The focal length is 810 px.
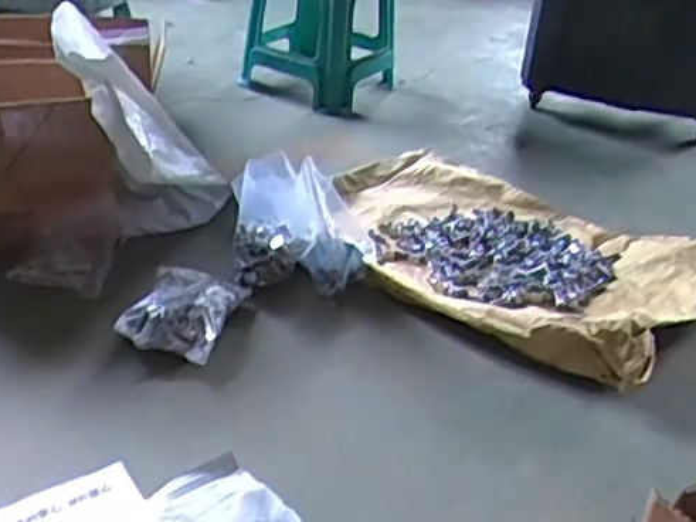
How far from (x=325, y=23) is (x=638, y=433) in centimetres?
130.2

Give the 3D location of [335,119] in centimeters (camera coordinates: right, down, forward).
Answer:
(-3.3, -36.5, 209.1)

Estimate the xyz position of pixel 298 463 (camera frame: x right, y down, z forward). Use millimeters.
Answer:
(-62, 253, 1010)

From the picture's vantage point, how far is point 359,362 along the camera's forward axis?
118.3 cm

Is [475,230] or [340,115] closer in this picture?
[475,230]

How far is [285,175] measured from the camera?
1.347 metres

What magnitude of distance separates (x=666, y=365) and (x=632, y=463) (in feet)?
0.601

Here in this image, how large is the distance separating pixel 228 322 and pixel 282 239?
0.535 feet

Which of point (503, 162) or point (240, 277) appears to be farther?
point (503, 162)

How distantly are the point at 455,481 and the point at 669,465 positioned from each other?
307 mm

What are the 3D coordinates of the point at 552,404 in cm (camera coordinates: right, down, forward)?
(29.0, 20.5, 115.0)

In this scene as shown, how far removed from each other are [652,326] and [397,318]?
390 millimetres

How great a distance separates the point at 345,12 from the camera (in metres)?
1.985

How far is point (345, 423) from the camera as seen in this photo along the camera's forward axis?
1.070 meters

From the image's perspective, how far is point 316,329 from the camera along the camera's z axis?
1264mm

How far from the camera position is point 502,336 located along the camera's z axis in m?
1.243

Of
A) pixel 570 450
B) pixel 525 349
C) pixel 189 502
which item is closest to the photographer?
pixel 189 502

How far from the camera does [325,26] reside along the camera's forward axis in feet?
6.632

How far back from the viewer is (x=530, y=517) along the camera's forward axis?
0.952 m

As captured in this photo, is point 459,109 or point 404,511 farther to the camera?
point 459,109

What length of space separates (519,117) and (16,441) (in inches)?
58.46

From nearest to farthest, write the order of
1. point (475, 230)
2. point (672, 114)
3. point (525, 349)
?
1. point (525, 349)
2. point (475, 230)
3. point (672, 114)

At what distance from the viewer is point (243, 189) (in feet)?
4.341
